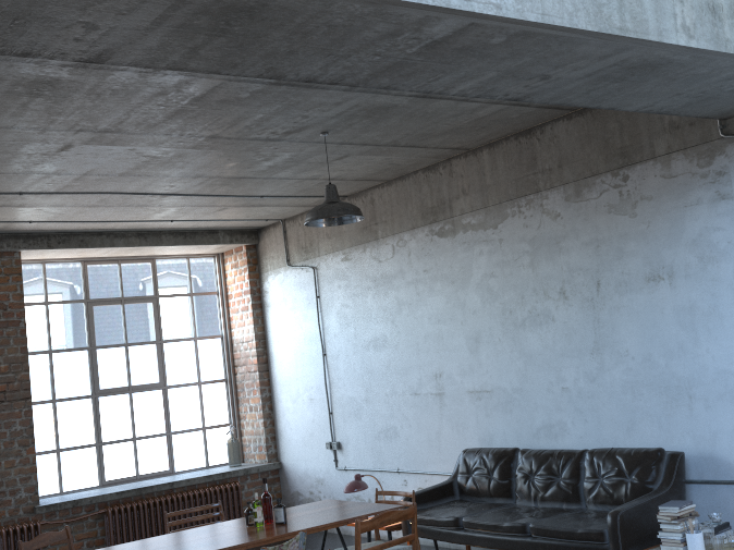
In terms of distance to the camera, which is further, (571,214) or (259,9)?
(571,214)

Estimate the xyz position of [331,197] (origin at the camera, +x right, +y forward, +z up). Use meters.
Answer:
(-0.29, 7.92, 0.64)

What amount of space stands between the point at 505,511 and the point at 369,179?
387 centimetres

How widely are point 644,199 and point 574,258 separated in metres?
0.90

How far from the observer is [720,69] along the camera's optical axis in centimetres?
560

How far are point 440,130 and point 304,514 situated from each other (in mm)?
3434

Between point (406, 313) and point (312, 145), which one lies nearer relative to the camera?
point (312, 145)

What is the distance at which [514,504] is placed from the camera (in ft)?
27.8

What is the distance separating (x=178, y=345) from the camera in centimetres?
1299

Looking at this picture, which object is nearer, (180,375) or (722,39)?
(722,39)

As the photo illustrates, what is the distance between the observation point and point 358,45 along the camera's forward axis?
14.6 feet

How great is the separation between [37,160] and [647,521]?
5.49 m

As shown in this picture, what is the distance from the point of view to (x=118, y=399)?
12431 mm

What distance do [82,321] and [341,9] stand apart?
9.17m

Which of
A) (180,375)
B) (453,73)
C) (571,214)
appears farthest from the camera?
(180,375)

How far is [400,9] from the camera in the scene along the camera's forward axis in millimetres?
4055

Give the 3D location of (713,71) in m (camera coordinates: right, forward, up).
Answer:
(2.06, 5.63, 1.21)

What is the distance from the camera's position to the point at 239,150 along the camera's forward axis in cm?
833

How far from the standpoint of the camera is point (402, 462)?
1050 cm

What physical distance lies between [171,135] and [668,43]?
4048 millimetres

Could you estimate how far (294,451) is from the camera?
12.4 meters

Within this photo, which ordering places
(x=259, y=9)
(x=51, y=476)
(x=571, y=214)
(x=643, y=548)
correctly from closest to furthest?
(x=259, y=9)
(x=643, y=548)
(x=571, y=214)
(x=51, y=476)

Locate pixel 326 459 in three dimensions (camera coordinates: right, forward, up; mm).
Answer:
(-491, 11759, -2221)
